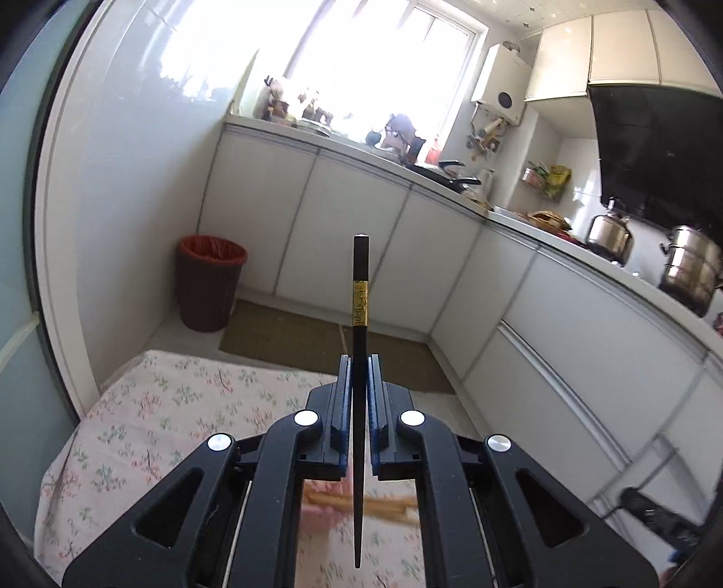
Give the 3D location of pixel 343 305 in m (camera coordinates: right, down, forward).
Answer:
(-0.085, 0.041, 1.292)

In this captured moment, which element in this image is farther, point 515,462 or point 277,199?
point 277,199

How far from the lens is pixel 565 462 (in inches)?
20.66

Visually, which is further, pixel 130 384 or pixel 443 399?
pixel 443 399

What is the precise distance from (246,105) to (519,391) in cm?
153.0

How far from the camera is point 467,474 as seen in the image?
65mm

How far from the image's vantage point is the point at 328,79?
133.8 centimetres

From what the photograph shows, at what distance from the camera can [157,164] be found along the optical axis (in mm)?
517

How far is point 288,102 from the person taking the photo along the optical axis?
1.289 meters

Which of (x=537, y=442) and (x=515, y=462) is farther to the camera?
(x=537, y=442)

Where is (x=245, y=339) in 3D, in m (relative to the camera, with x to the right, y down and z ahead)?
(-0.444, 0.162, 0.992)

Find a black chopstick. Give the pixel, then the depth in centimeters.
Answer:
[359,316], 12.4 centimeters

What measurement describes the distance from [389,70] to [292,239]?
1339 mm

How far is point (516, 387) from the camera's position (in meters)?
0.817

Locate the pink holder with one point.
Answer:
[320, 519]

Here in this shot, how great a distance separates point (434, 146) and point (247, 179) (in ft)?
3.987

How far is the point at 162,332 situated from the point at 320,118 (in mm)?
1401

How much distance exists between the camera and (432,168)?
4.096ft

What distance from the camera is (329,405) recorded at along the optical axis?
8.9 cm
